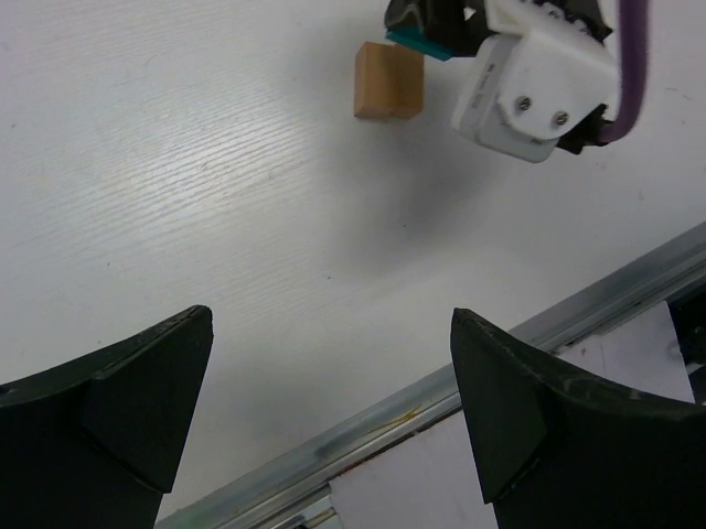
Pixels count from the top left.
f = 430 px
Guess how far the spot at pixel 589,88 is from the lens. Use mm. 168mm
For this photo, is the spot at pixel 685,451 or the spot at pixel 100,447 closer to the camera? The spot at pixel 685,451
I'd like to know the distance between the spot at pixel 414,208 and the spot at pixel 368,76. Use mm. 110mm
